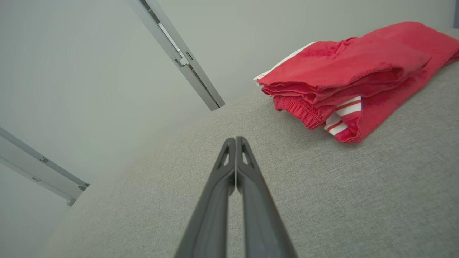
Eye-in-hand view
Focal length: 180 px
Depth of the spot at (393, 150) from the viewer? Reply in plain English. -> 17.3 centimetres from the camera.
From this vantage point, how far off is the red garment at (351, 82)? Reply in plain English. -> It's 17.6 centimetres away.
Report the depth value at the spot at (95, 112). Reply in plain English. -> 81.3 centimetres or so.
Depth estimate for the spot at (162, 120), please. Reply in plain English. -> The spot at (162, 120) sits about 84.4 centimetres away.
